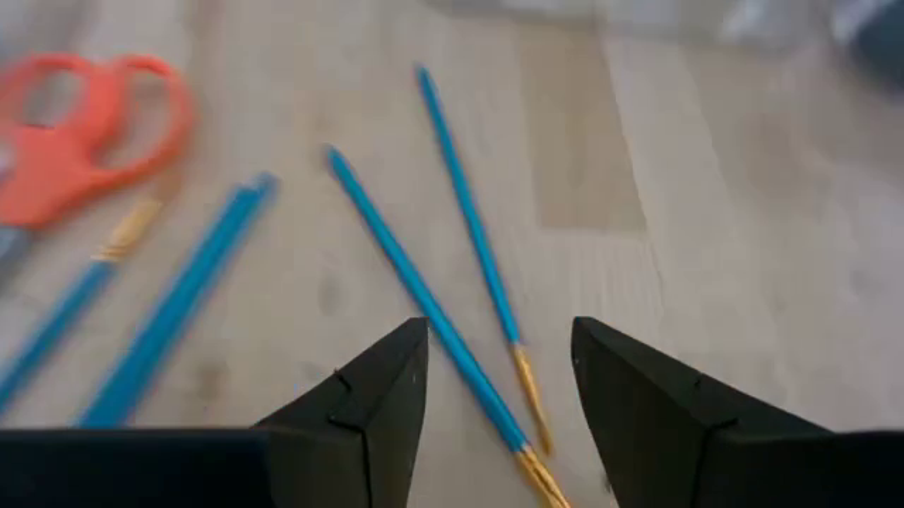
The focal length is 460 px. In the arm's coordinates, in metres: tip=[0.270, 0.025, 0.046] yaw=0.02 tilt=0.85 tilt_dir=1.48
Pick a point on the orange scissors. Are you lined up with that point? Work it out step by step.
Orange scissors: pixel (54, 177)
Going straight down, the gripper lands at: (467, 382)
Offset right in the picture: about -0.145 m
Offset up in the picture: about 0.063 m
Picture right, in the arm's axes = (cos(yaw), sin(yaw)) = (cos(0.02), sin(0.02)) = (1.000, 0.020)
Picture up, in the arm's axes = (-sin(yaw), cos(yaw)) = (-0.020, 1.000)
Move = offset right * picture right + offset up * picture up = -0.145 * (1.000, 0.020) + 0.063 * (-0.020, 1.000) = (-0.146, 0.060) m
Goal = tip + move = (0.270, 0.025) + (-0.146, 0.060) = (0.124, 0.085) m
Distance to move = sqrt((-0.146)^2 + 0.060^2) = 0.158 m
Lined up (within 0.02 m)? 0.158 >= 0.02, so no
